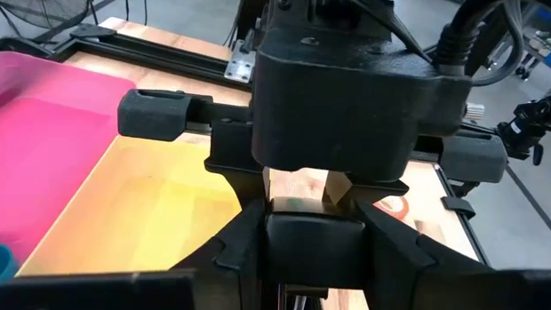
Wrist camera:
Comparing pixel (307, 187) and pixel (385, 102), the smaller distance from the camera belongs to pixel (385, 102).
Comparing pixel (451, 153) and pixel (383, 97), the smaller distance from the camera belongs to pixel (383, 97).
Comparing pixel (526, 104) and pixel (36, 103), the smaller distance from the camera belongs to pixel (36, 103).
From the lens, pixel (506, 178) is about 2.165 m away.
